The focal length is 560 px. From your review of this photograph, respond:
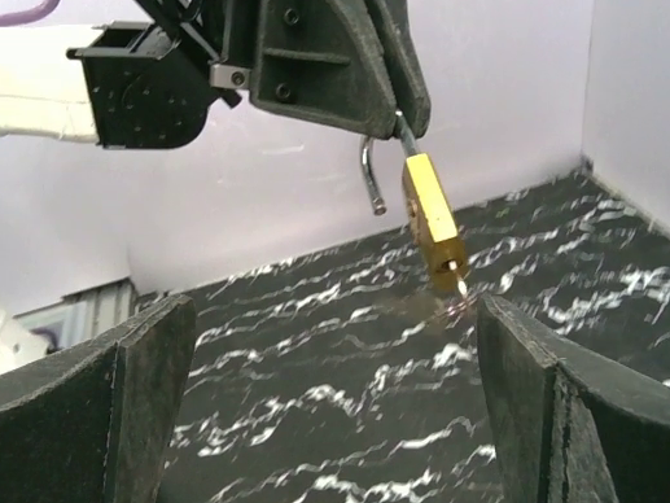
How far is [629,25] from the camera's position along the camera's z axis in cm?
72.0

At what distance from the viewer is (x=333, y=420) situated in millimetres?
588

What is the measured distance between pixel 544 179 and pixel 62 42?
0.77m

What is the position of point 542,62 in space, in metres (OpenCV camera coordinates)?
(0.303, -0.276, 0.801)

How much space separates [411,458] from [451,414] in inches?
2.49

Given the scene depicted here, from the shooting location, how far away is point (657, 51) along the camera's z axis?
0.69 m

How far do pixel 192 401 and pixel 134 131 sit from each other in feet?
1.30

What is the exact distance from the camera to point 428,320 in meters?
0.68

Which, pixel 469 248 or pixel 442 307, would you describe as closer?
pixel 442 307

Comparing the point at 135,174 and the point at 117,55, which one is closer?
the point at 117,55

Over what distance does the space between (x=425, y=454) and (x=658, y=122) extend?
1.755 feet

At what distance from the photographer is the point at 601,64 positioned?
795mm

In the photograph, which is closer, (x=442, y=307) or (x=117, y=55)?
(x=117, y=55)

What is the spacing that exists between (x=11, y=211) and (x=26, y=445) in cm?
75.4

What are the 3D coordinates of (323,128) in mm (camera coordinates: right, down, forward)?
(-16, -169, 775)

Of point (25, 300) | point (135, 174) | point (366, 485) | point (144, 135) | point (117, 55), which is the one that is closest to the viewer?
point (117, 55)

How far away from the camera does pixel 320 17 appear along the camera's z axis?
21.2 cm

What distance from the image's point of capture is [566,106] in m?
0.86

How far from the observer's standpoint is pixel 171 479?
0.57m

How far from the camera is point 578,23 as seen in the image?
78.0cm

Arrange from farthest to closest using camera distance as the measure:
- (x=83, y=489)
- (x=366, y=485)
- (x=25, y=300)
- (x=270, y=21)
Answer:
(x=25, y=300) > (x=366, y=485) > (x=270, y=21) > (x=83, y=489)

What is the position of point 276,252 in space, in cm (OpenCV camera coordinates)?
(-8.5, 0.1, 83.1)

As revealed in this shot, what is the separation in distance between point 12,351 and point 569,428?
50.2 centimetres
